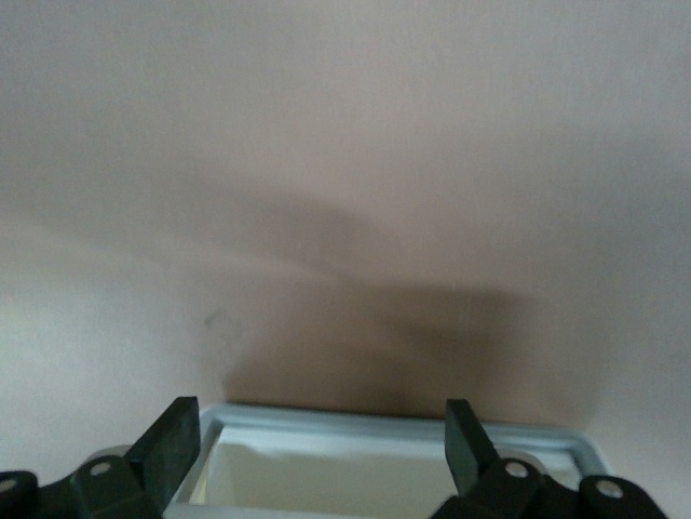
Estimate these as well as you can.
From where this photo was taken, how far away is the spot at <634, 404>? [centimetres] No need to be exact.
28 cm

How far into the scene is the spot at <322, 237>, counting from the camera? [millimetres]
240 mm

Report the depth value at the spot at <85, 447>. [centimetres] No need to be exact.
37 cm

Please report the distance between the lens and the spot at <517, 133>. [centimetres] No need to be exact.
20 cm

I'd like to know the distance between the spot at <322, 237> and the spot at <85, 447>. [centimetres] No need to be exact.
31 cm

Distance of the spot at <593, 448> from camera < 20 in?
yes

